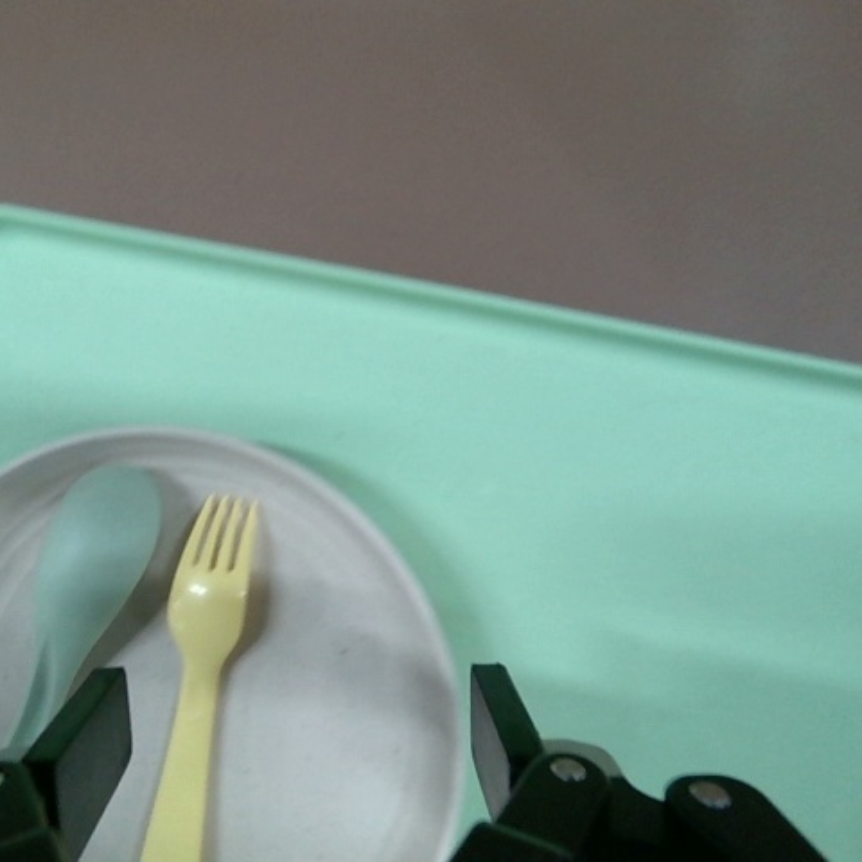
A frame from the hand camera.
Q1. Which way and how far, on each of its three axes, should the hand travel to reach the spoon at pixel (96, 555)? Reply in plain English.
A1. I'd say 2.7in left, 0.5in up and 2.4in forward.

Q2. Measure the gap from the fingertips to the green tray at pixel (650, 519). Reply in plain English.
A2. 5.2in in a straight line.

Q3. How big is the sideways gap from the hand to the fork at pixel (211, 582), and which way? Reply in plain English.
A3. 1.3in left, approximately.

Q4. Given the gripper's current pointing direction, how far ahead of the fingertips is the plate at pixel (338, 758)? Reply in plain English.
A4. 2.5in more.

Q5. Along the line the hand is pointing, how far ahead of the fingertips does the fork at pixel (211, 582) lie? Reply in plain English.
A5. Looks like 2.6in.

